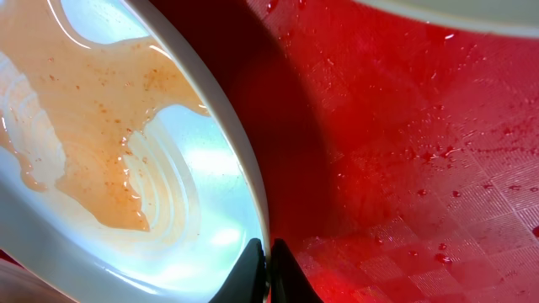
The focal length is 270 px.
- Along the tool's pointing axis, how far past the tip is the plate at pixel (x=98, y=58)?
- 19 mm
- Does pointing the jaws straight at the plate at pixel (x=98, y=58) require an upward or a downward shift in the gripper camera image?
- Up
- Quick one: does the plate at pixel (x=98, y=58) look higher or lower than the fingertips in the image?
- Higher
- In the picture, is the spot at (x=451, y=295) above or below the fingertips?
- Below
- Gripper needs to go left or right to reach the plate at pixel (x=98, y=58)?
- Left
